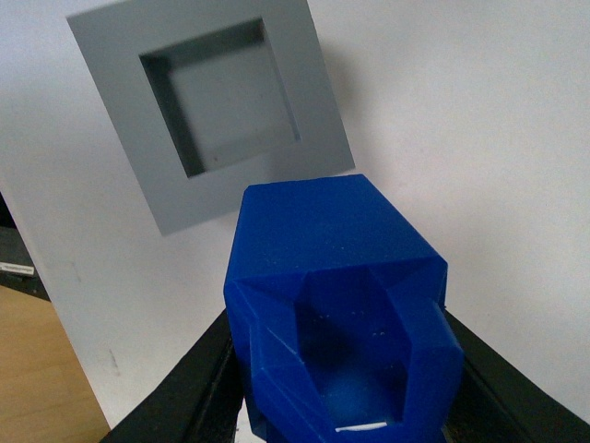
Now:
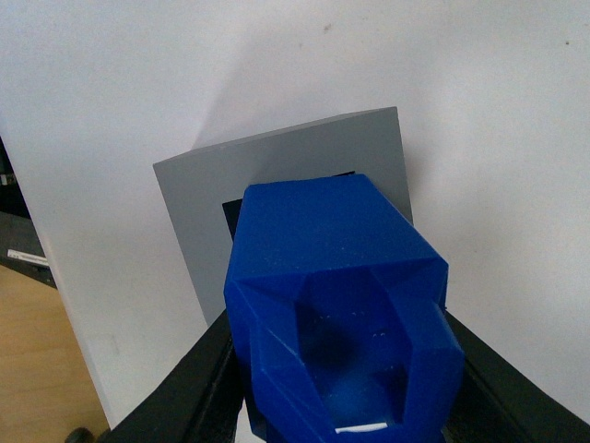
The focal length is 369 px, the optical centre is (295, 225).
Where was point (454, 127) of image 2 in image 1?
[378, 33]
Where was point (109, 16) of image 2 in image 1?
out of view
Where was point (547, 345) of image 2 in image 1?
[502, 248]
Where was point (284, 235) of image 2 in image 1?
on the gripper
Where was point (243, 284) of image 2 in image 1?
on the gripper
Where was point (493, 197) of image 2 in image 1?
[426, 100]
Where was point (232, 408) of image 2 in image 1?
on the gripper
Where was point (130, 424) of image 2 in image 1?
on the gripper
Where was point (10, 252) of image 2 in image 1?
out of view
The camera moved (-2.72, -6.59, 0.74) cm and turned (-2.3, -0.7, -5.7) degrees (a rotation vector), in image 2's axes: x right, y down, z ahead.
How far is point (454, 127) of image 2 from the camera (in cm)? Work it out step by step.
Same point in image 1: (378, 33)
Lens distortion: small
Without the rotation = (378, 33) rotated by (2.3, 0.7, 5.7) degrees = (405, 23)
Disparity in y = 23 − 127 = -104 px
Pixels from centre = 23 − 225 = -202 px
Depth = (focal length × move down − pixels from centre × move ahead) ÷ disparity = (369 × (-6.59) − (-202) × 0.74) ÷ (-104) = (-2431.71 − (-149.48)) ÷ (-104) = -2282.23 ÷ (-104) = 21.9 cm
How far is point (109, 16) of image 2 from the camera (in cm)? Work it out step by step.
Same point in image 1: out of view, so can't triangulate
Depth by eye ≈ 18.3 cm
